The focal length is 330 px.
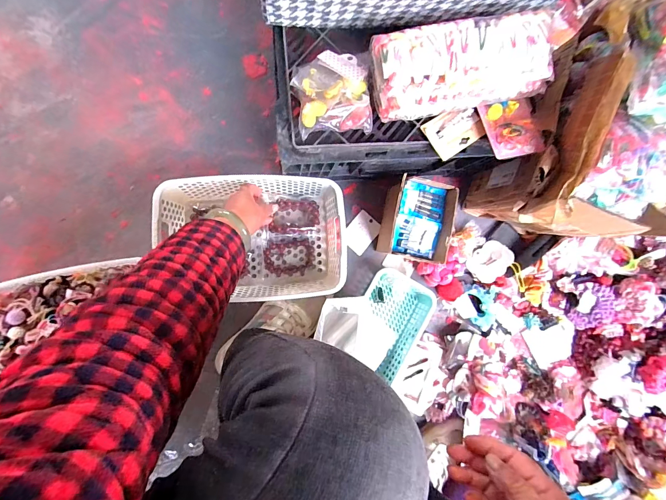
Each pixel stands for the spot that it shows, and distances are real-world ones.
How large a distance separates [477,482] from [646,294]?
24.87 inches

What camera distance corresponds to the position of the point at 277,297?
0.55 metres

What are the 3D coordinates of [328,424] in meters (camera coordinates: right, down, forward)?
(-0.003, 0.102, 0.192)

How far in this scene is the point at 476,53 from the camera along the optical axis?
39.1 cm

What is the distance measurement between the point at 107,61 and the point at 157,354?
589mm

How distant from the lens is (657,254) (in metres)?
0.70

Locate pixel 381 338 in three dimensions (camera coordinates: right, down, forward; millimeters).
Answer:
(97, 174, 649)

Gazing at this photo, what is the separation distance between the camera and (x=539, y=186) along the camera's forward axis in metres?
0.45

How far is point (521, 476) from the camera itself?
28.6 centimetres

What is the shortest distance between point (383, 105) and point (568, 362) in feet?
2.20

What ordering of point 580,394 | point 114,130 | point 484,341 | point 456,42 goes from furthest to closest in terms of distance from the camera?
point 580,394 → point 484,341 → point 114,130 → point 456,42

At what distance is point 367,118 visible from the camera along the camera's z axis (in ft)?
1.37

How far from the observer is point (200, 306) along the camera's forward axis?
315 mm

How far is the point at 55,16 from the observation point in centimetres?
56.1

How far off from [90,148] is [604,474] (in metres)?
1.19

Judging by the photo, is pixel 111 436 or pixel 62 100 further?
pixel 62 100

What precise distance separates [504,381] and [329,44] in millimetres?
704

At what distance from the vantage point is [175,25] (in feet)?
1.96

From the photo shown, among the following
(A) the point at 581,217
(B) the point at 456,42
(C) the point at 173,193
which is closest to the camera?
(B) the point at 456,42

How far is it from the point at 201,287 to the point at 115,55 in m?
0.51

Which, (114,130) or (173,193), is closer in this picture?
(173,193)

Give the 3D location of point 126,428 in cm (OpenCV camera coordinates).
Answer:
(-10.8, 9.3, 17.4)

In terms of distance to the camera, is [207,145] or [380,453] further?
[207,145]
